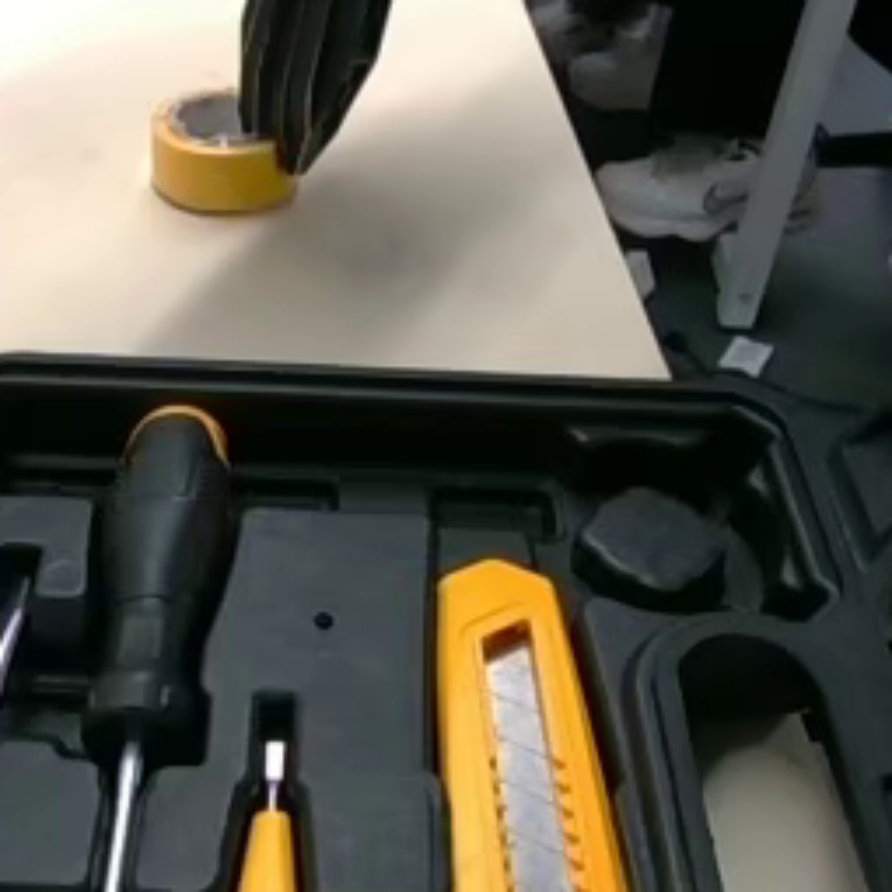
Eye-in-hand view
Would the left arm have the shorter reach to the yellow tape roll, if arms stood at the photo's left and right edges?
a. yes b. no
a.
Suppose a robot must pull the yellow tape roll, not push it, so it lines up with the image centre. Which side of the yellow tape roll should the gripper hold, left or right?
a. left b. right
b.
